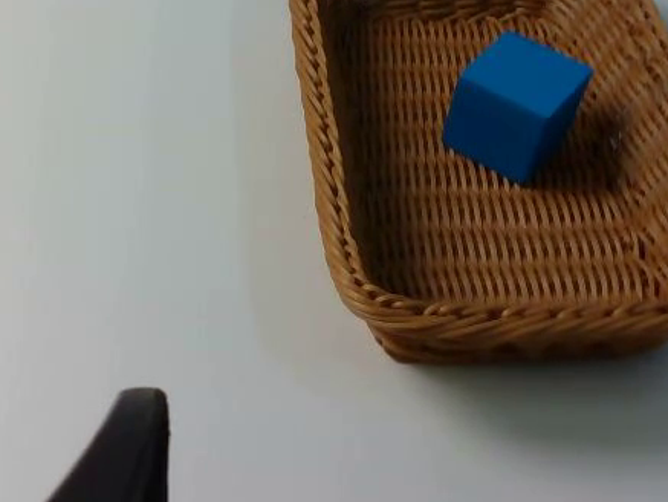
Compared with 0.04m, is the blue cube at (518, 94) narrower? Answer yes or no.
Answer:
No
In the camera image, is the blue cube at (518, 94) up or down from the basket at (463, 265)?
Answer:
Up
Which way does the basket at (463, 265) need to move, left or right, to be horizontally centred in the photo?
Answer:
Left
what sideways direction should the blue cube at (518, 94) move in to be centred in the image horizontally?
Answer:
Left
